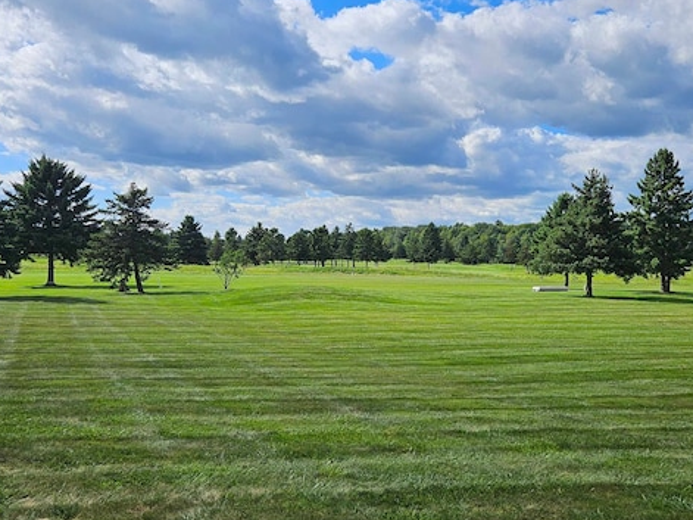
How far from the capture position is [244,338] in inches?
832

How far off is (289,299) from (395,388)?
27.6 m

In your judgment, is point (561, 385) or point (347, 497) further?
point (561, 385)

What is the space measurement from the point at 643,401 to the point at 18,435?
975 cm

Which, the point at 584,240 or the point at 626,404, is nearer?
the point at 626,404

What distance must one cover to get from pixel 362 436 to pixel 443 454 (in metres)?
1.25

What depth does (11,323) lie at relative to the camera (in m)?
24.4

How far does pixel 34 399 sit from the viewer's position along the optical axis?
10.8 metres

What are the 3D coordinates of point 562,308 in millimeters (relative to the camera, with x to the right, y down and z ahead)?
(11640, 2599, 34776)

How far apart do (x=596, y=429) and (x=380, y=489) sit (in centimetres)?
409

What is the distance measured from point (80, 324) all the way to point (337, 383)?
15.8 m

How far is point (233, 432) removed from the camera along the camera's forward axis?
8.85 m

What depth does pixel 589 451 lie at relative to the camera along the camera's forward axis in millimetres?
8108

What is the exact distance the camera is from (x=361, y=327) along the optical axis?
24106mm

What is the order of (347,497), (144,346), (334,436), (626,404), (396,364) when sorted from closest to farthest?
(347,497)
(334,436)
(626,404)
(396,364)
(144,346)

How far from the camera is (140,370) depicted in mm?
14151

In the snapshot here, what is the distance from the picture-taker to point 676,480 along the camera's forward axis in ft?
23.1

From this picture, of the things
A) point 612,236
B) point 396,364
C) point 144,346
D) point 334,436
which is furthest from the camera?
point 612,236

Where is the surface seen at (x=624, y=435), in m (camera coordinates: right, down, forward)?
(3.81, 2.40, 8.93)

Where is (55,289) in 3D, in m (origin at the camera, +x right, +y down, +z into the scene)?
(-24.99, 2.49, 56.22)

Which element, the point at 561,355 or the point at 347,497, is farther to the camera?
the point at 561,355

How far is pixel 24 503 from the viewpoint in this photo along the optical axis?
6.21 m

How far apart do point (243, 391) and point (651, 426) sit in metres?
6.73
